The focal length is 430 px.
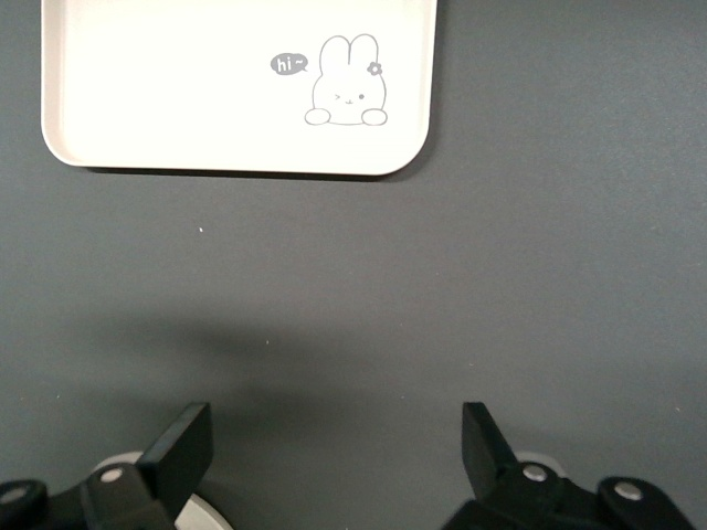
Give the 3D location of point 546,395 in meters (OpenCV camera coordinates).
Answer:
(0.129, 0.088, 0.289)

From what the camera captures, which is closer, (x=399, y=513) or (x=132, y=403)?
(x=399, y=513)

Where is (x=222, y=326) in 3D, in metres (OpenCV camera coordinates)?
(-0.104, 0.047, 0.333)

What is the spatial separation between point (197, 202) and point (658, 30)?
1.094 feet

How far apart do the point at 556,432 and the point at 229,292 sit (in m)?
0.256

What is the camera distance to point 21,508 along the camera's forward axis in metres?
0.095

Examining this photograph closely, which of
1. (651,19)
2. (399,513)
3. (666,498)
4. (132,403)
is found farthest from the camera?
(132,403)

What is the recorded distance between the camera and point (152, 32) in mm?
329

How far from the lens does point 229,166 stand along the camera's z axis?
1.047 feet

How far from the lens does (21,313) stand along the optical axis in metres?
0.369

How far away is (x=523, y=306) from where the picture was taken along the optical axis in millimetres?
289

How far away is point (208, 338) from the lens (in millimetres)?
336

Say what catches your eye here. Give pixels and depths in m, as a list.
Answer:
- plate [238,99]: 0.318 m

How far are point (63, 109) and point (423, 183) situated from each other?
0.299 meters

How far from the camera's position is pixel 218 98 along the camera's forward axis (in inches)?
12.66

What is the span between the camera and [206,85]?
0.323m

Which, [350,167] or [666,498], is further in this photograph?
[350,167]

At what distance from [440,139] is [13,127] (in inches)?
14.00
